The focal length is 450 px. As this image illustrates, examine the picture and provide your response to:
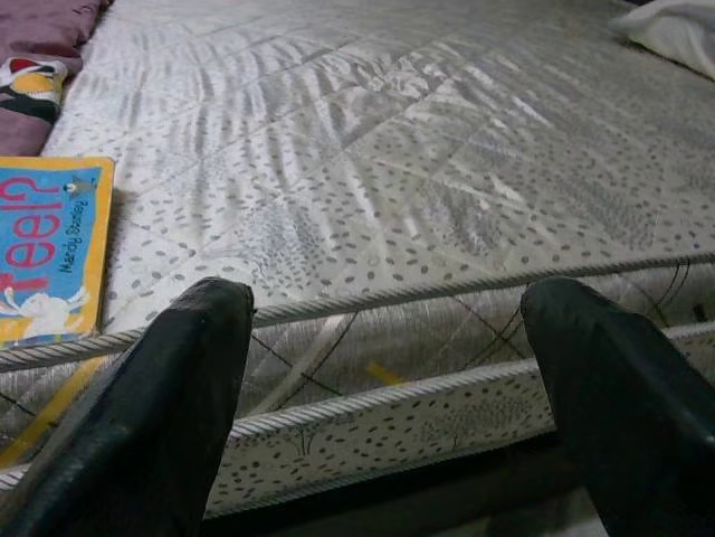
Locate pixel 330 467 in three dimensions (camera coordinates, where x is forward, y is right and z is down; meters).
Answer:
(0.368, -0.023, 0.163)

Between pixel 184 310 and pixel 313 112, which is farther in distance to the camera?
pixel 313 112

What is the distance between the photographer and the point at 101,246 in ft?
1.018

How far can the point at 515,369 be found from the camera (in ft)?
1.127

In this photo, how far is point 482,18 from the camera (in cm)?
95.2

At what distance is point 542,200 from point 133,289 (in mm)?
346

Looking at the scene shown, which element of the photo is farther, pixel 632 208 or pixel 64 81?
pixel 64 81

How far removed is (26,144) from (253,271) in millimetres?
260

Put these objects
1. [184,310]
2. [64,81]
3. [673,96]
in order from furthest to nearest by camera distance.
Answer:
[673,96] > [64,81] > [184,310]

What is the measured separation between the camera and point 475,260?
348 mm

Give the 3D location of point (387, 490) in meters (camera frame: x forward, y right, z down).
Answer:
(0.428, 0.027, 0.212)

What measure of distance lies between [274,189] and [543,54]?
0.629 m

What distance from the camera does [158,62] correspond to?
61.3 centimetres

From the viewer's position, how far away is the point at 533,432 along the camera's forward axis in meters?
0.443

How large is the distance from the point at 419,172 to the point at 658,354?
38.7 centimetres

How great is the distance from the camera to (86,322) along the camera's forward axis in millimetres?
272

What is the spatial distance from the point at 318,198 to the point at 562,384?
0.326 metres

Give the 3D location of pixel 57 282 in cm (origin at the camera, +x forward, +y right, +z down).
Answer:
(28.6, -18.8, 1.2)

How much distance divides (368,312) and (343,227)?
0.088 m

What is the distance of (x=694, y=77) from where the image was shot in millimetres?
771

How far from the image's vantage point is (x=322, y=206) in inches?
15.22

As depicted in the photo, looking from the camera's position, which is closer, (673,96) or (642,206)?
(642,206)

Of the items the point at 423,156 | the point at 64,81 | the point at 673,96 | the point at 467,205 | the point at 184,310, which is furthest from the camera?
the point at 673,96
